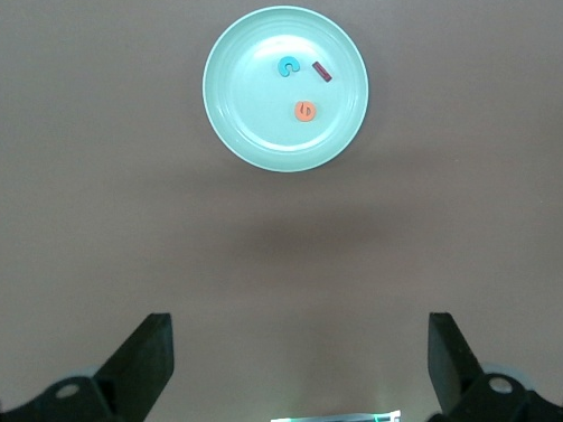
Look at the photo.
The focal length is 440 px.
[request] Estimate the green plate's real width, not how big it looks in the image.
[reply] 19.7 cm
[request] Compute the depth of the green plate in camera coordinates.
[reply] 53.5 cm
